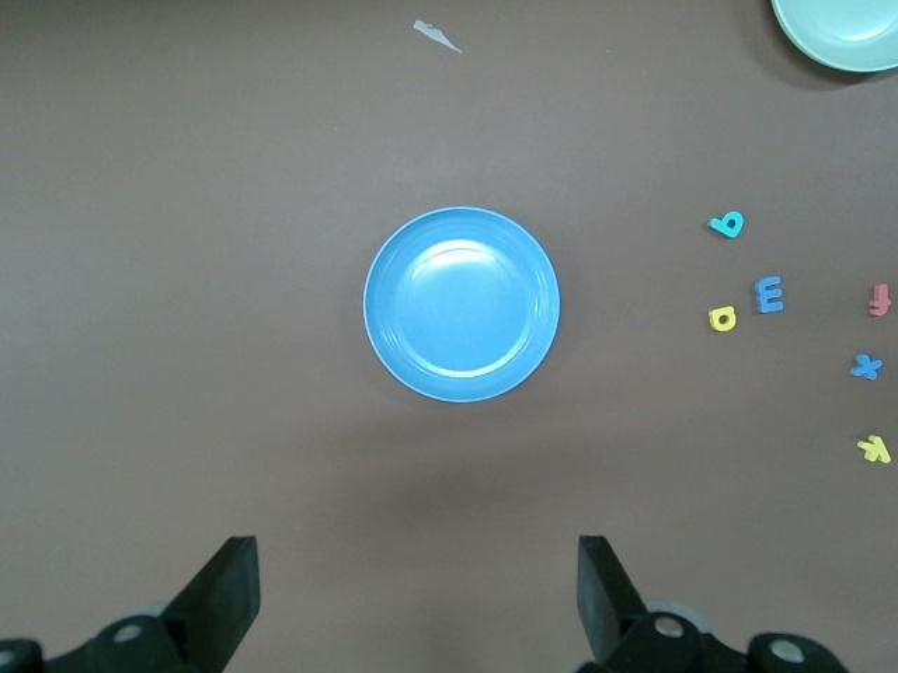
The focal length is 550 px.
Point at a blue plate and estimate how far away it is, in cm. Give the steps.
Location: (463, 302)
Edges: (392, 235), (529, 372)
Apparent size = √((529 - 392)² + (372 - 235)²) = 194 px
True size ≈ 19.6 cm
Distance = focal length · true size / apparent size = 550 · 19.6 / 194 = 55.6 cm
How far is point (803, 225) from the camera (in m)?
0.56
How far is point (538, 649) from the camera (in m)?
0.61
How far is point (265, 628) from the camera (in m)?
0.61
